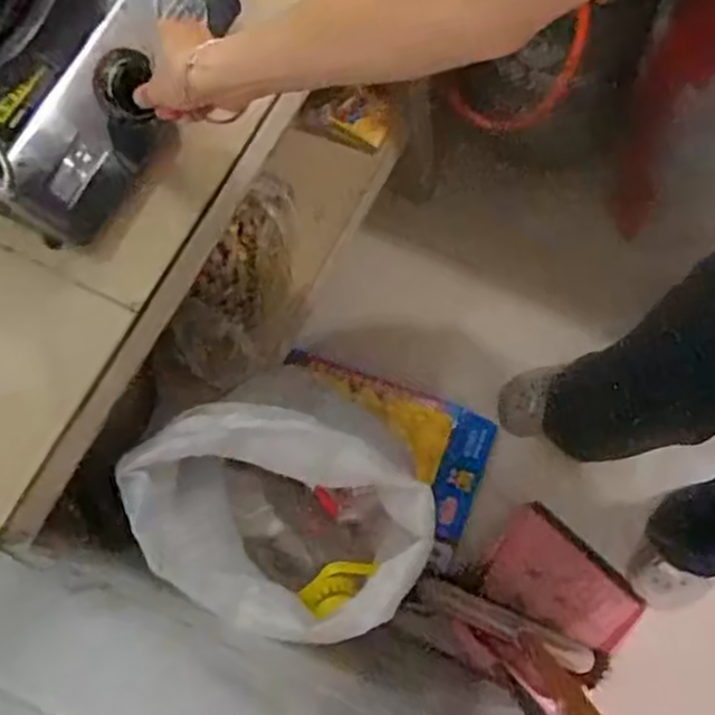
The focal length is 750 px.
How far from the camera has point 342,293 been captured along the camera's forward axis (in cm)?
131.4

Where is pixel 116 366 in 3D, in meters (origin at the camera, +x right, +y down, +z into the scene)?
(-0.211, 0.008, 0.720)

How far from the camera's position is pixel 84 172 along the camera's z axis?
68.1cm

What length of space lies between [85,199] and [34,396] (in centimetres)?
24.7

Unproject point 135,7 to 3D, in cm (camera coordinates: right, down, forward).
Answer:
(-18.3, -29.9, 67.4)

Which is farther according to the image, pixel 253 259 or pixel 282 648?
pixel 253 259

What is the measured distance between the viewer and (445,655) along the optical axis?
3.684 feet

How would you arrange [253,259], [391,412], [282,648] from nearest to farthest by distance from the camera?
[282,648], [253,259], [391,412]

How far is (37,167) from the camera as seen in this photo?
0.661 meters

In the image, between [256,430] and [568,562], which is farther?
[568,562]

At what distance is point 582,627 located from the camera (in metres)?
1.172

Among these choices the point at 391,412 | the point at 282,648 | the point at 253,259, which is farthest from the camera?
the point at 391,412

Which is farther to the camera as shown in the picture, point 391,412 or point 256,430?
point 391,412

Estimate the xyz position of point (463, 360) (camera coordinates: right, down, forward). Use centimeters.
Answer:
(19.9, 0.5, 135.4)

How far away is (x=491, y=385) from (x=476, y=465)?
0.598 feet

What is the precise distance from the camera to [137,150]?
2.317 feet

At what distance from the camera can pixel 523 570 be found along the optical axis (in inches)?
46.61

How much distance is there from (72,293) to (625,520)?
2.913 ft

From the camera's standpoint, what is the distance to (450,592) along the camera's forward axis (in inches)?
44.99

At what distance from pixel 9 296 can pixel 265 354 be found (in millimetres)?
309

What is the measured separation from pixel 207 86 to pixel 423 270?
31.38 inches

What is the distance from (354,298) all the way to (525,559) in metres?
0.523

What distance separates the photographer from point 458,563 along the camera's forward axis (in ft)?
3.823
